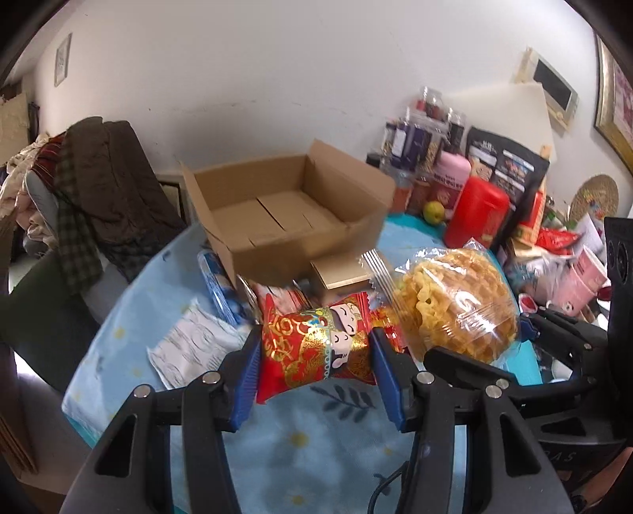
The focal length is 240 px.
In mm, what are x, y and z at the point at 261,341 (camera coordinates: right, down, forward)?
(-23, 32, 99)

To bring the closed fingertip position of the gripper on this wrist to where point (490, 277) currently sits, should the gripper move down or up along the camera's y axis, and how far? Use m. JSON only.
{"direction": "up", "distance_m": 0.028}

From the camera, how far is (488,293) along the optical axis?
12.1cm

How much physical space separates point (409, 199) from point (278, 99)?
1.525ft

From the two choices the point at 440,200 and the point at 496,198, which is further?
the point at 440,200

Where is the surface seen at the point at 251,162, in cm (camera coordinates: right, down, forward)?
(-11.8, -19.3, 40.6)

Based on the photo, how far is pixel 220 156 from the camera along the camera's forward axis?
0.735 meters

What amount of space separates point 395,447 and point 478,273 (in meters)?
0.176

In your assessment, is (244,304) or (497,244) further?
(497,244)

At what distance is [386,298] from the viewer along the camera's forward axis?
0.139 m

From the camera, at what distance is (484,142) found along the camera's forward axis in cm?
41.9

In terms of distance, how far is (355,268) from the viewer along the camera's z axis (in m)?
0.291

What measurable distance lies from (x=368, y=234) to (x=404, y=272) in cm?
20.7

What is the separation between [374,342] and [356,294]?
0.034 m

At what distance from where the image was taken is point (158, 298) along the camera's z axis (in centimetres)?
25.3

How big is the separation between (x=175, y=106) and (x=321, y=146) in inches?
26.17

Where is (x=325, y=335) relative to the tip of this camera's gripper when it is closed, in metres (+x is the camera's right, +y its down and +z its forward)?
(0.005, -0.006, -0.029)

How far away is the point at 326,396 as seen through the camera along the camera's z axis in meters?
0.213

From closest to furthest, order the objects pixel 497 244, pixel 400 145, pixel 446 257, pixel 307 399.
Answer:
pixel 446 257 → pixel 307 399 → pixel 400 145 → pixel 497 244

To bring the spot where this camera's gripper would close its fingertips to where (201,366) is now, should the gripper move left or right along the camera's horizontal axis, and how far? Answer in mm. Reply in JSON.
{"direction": "left", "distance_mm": 99}

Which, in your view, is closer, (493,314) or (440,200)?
(493,314)

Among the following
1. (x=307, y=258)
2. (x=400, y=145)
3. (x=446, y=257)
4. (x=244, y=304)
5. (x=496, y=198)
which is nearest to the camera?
(x=446, y=257)

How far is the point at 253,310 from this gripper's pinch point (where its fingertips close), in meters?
0.117

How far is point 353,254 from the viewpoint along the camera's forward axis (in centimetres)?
31.0

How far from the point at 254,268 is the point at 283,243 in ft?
0.135

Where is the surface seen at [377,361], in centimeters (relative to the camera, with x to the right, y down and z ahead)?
(2.7, 4.1, 9.8)

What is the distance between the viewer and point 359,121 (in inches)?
22.33
